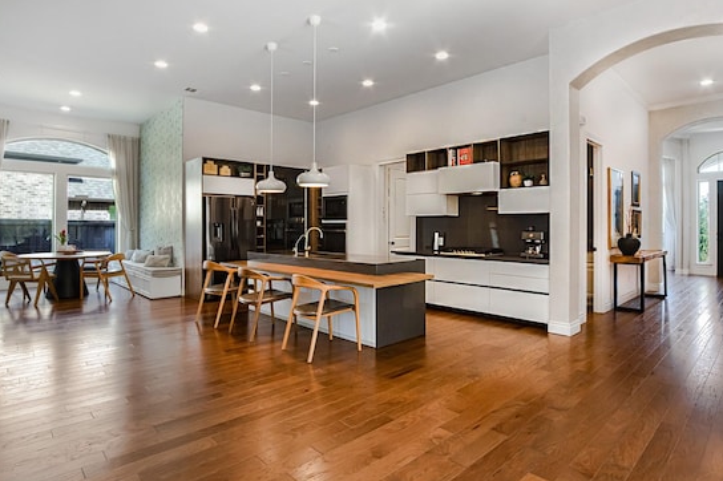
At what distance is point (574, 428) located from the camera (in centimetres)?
252

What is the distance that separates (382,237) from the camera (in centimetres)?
769

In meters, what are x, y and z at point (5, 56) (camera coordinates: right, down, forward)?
(-4.55, -2.37, 5.54)

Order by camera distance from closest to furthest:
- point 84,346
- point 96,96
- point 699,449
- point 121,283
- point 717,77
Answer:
point 699,449 → point 84,346 → point 717,77 → point 96,96 → point 121,283

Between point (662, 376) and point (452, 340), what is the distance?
181cm

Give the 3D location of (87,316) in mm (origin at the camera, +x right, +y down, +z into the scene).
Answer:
(-3621, 1001, 5806)

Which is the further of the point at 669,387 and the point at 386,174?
the point at 386,174

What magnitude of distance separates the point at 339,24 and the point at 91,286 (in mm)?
7478

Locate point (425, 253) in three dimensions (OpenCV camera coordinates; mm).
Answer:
(953, 178, 6198)

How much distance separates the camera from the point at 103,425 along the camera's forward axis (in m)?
2.68

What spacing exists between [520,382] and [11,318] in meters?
6.24

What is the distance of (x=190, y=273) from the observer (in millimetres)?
7212

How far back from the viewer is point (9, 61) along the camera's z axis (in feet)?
18.8

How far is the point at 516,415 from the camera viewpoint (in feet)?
8.89

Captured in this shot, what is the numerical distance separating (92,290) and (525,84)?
8.30m

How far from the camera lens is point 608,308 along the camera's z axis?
5.86 m

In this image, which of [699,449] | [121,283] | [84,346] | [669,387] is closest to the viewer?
[699,449]

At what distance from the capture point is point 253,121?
26.6 feet

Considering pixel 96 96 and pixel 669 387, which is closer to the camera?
pixel 669 387

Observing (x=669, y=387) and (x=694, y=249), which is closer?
(x=669, y=387)

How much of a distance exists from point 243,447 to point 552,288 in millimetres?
3645

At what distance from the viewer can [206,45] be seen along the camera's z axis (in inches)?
201

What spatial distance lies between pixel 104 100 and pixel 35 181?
2.61 meters
